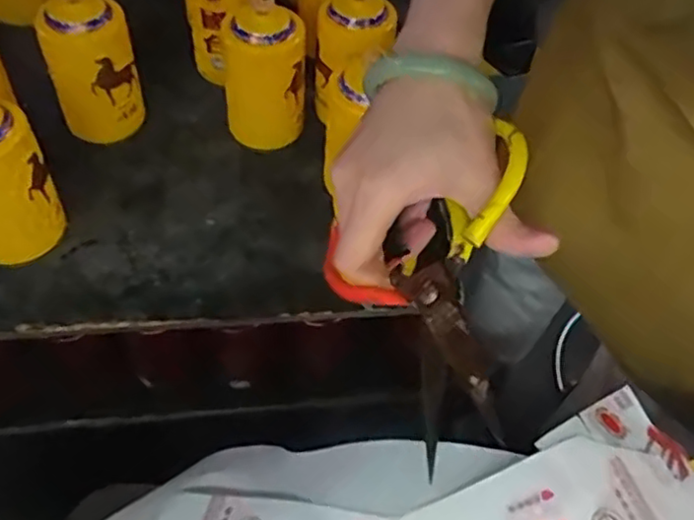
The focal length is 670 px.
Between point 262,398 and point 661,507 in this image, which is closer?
point 661,507

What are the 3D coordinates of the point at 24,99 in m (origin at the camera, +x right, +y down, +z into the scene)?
(-0.357, -0.178, 0.736)

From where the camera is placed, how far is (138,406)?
0.81 m

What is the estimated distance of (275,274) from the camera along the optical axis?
0.70m

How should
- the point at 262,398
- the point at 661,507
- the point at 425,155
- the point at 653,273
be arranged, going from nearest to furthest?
the point at 425,155 → the point at 661,507 → the point at 653,273 → the point at 262,398

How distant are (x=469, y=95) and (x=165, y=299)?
1.393 ft

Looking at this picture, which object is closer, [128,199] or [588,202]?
[588,202]

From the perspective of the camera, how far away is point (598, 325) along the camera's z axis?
66.0cm

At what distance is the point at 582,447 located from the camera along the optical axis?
0.39m

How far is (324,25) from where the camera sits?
0.73 metres

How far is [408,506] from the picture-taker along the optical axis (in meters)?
0.39

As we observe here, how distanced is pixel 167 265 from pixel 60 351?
166 millimetres

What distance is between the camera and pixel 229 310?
674 millimetres

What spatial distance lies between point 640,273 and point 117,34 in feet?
1.93

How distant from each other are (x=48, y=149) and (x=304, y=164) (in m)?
0.29

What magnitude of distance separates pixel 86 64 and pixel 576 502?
24.29 inches

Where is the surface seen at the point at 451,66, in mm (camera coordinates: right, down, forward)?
(56, -104, 349)

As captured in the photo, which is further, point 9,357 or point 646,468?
point 9,357

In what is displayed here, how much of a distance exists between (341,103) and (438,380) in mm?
451

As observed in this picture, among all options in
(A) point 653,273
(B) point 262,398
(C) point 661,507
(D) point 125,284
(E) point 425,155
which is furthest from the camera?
(B) point 262,398

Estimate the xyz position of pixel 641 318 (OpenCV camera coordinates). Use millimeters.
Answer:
(285, 56, 643)

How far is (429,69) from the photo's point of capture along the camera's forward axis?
35.0 cm

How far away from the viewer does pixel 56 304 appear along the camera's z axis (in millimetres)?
664
